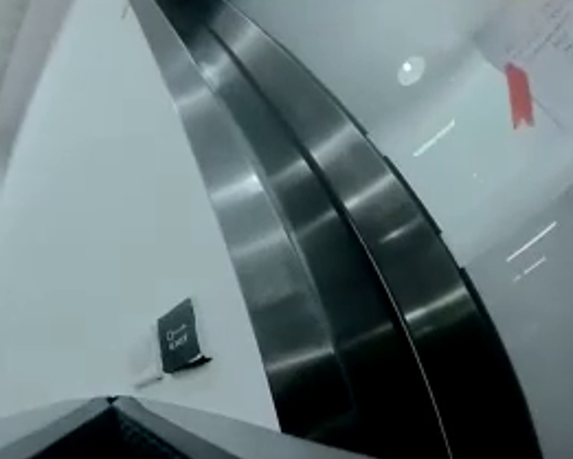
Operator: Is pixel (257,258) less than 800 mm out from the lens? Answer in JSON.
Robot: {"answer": true}
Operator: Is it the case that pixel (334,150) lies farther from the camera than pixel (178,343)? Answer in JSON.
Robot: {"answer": true}
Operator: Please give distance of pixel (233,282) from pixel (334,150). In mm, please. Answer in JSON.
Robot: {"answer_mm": 299}
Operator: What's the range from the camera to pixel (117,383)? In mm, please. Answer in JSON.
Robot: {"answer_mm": 522}
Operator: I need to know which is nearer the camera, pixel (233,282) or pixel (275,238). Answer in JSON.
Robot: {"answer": "pixel (275,238)"}
